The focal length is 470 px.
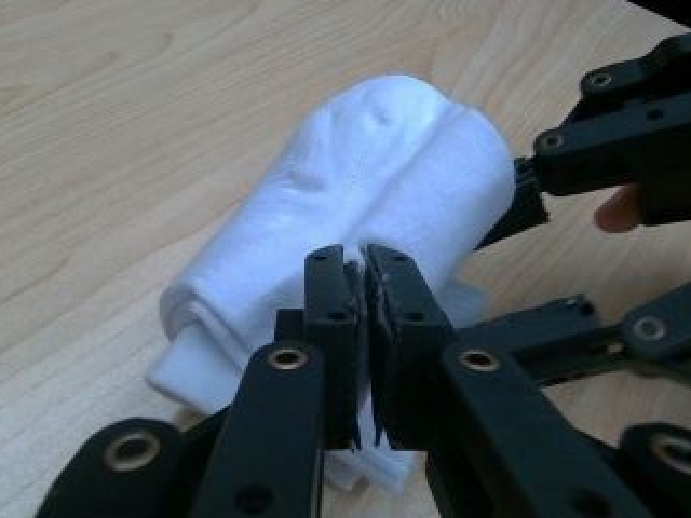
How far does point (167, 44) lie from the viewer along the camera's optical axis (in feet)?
0.773

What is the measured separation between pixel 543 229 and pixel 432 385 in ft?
0.504

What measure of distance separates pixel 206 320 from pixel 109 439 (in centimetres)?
4.1

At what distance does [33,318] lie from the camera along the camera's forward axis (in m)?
0.135

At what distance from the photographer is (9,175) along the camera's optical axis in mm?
164

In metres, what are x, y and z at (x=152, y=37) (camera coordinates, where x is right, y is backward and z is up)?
(-0.101, -0.236, 0.116)

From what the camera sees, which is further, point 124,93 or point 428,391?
point 124,93

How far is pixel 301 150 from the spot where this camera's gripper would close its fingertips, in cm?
4.1

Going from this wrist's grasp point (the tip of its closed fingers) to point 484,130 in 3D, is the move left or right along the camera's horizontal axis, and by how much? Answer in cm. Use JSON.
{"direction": "right", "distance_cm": 3.1}

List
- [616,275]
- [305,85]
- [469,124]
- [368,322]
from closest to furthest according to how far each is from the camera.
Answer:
1. [368,322]
2. [469,124]
3. [616,275]
4. [305,85]

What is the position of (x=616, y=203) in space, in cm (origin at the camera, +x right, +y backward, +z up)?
(9.0, -16.4, 1.8)

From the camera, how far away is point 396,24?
0.297 m

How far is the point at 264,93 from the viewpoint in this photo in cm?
22.7

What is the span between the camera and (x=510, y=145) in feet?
0.790

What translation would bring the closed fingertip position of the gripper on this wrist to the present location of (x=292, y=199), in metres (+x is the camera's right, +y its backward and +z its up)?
(-0.014, -0.002, 0.022)

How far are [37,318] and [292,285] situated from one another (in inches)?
3.53

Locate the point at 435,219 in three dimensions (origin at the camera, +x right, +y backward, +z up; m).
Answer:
(0.019, -0.105, 0.009)

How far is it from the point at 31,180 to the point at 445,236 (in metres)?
0.153

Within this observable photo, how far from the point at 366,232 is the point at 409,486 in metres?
0.075

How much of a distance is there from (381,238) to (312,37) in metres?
0.206

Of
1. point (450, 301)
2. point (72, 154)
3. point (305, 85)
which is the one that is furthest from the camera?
point (305, 85)

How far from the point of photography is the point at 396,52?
276 millimetres

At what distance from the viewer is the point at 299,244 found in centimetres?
10.7

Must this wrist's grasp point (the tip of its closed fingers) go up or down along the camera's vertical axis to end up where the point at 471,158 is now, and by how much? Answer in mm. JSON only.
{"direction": "up", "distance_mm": 30}

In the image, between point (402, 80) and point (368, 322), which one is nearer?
point (368, 322)

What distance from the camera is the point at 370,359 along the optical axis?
0.285ft
